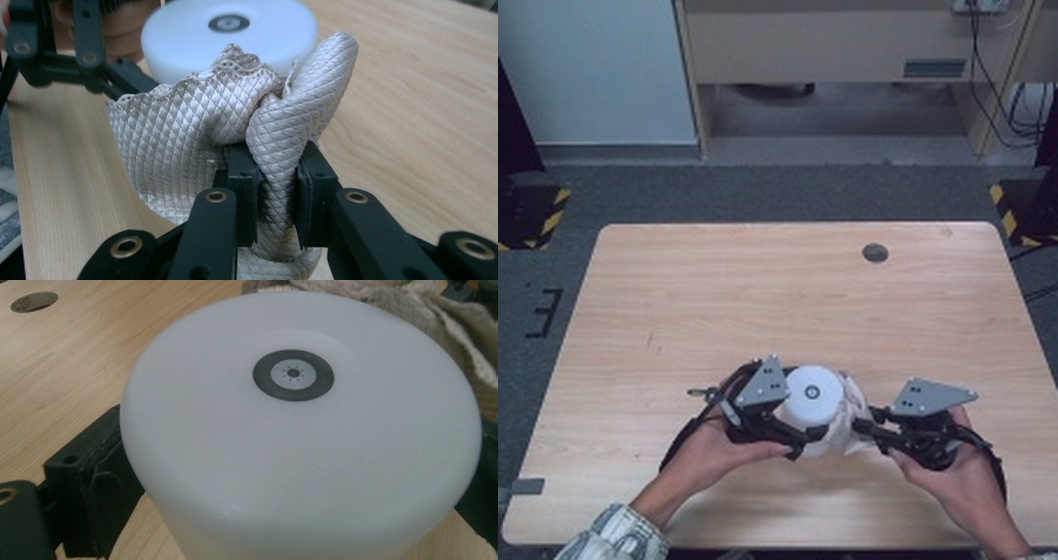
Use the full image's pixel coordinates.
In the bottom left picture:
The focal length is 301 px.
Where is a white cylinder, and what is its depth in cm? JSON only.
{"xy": [297, 429], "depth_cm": 5.7}
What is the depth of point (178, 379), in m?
0.07
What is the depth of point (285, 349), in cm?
7.4
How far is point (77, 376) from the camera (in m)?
0.26
